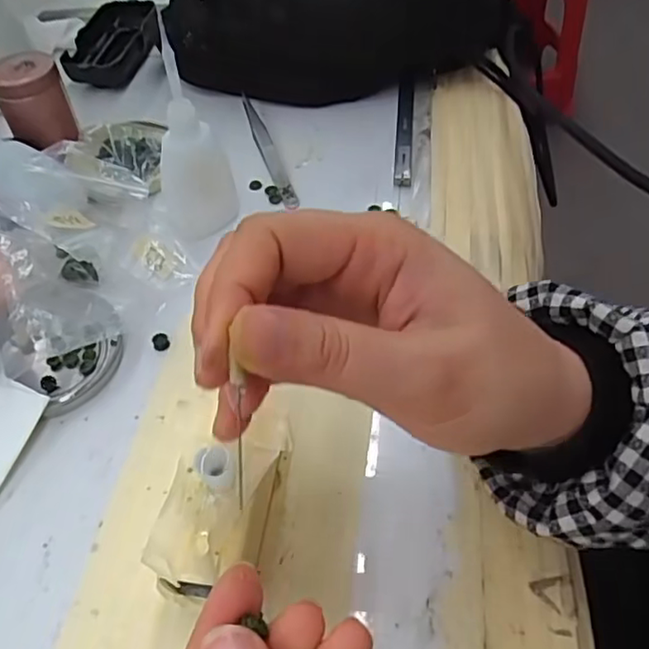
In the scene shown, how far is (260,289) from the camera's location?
167 millimetres

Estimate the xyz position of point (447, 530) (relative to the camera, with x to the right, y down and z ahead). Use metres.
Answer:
(0.051, 0.085, 0.256)

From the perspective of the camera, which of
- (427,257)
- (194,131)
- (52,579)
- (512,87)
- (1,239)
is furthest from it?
(512,87)

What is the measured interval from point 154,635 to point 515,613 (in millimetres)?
139

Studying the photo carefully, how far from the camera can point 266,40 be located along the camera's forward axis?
0.428 metres

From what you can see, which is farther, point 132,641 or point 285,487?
point 285,487

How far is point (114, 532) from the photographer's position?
0.854 ft

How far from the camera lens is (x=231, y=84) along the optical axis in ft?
1.513

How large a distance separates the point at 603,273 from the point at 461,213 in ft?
0.891

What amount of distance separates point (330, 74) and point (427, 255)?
0.310 meters

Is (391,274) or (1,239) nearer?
(391,274)

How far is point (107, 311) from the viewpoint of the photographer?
328 millimetres

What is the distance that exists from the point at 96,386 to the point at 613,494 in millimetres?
236

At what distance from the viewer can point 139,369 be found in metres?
0.312

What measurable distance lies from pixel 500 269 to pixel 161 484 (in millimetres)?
212

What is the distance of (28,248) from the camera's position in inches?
12.03

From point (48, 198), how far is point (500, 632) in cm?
32.7

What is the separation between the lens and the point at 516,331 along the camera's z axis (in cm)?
18.6

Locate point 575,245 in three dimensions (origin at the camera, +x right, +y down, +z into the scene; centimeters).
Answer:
(22.6, -7.1, 56.0)

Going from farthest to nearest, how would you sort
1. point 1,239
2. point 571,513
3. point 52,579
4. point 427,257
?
point 1,239, point 52,579, point 571,513, point 427,257

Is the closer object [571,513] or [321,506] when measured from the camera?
[571,513]

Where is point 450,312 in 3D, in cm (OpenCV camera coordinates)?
(3.6, -0.4, 17.8)

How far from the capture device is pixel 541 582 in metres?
0.243
